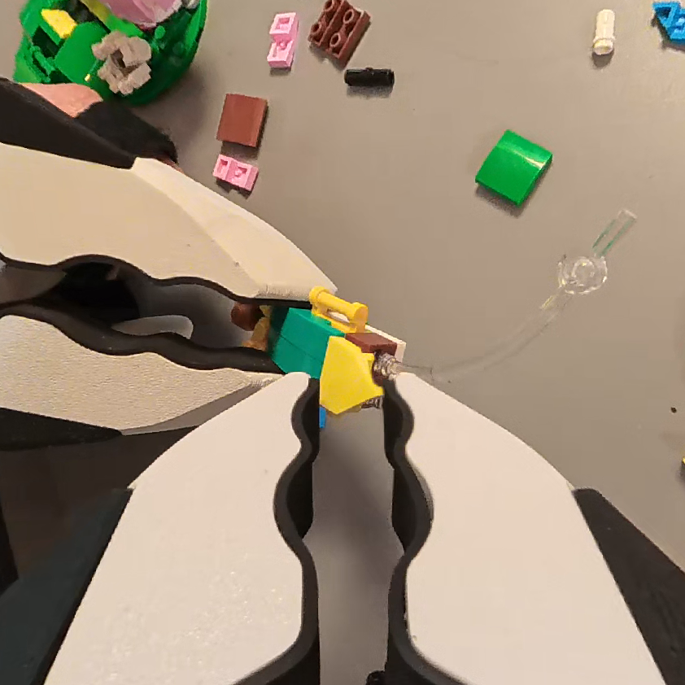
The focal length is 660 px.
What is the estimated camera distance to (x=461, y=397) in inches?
8.01

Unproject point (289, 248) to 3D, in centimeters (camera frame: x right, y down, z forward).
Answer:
(-1.3, -2.2, 16.5)

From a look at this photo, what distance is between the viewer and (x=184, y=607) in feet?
0.237

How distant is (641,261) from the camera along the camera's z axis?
0.184m

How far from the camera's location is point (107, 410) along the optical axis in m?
0.173

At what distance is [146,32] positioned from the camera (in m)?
0.261

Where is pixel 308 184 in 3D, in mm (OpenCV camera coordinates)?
(-12, -53, 234)

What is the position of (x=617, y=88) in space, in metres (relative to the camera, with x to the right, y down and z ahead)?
(0.077, -0.070, 0.192)

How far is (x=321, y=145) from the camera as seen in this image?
9.17 inches

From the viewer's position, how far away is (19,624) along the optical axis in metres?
0.071

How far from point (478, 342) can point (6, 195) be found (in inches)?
5.20

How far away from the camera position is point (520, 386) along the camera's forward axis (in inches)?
7.71

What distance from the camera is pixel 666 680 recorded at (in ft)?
0.208
